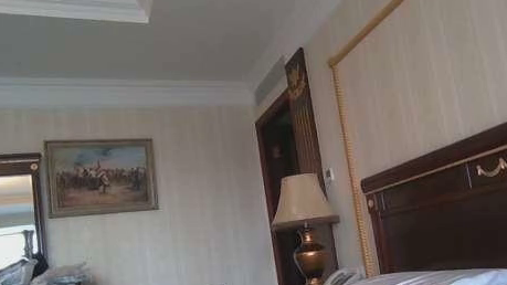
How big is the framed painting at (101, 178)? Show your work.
True span ≈ 59.8 cm
Opposite edges: (99, 141), (103, 212)
Apparent span = sqrt((103 - 99)^2 + (212 - 141)^2) = 71 px
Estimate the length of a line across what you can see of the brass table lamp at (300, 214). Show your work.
True span ≈ 57.2 cm
Opposite edges: (283, 180), (325, 261)
Apparent span = sqrt((325 - 283)^2 + (261 - 180)^2) = 91 px
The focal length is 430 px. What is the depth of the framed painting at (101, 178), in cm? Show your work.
Depth = focal length * true span / apparent span = 430 * 59.8 / 71 = 362.2 cm
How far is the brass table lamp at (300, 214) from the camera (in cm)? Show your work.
Depth = focal length * true span / apparent span = 430 * 57.2 / 91 = 270.3 cm
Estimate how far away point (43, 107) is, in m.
3.44
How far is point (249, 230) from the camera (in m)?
3.96
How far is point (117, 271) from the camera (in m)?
3.46
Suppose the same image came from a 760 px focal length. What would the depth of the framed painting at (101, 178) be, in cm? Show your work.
Depth = focal length * true span / apparent span = 760 * 59.8 / 71 = 640.1 cm
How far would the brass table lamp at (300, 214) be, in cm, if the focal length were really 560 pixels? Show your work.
Depth = focal length * true span / apparent span = 560 * 57.2 / 91 = 352.0 cm
